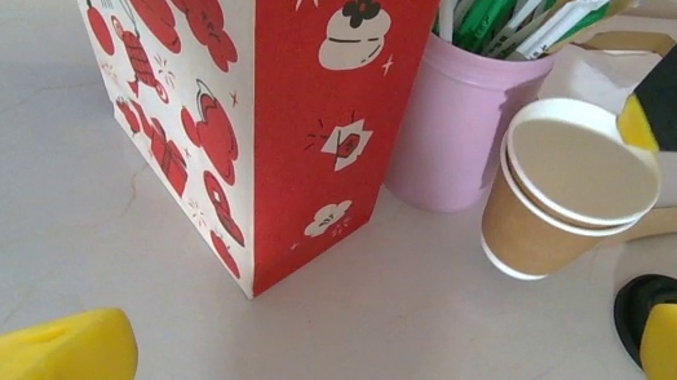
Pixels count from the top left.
> Which half of the frame is the worse place to drop a tool that must not touch the black lid, left or right?
Options: left | right
right
> A mislabeled point sits on the black lid although it was supposed to mark the pink cup. Is the mistake an offset to the right or left?
Options: right | left
right
> Which way should the camera pan to push the pink cup out of the frame as quickly as possible: right or left?
Options: left | right
left
> If this image loads line by line from the bottom up, which of the black lid or the pink cup appears on screen first?
Options: the pink cup | the black lid
the black lid
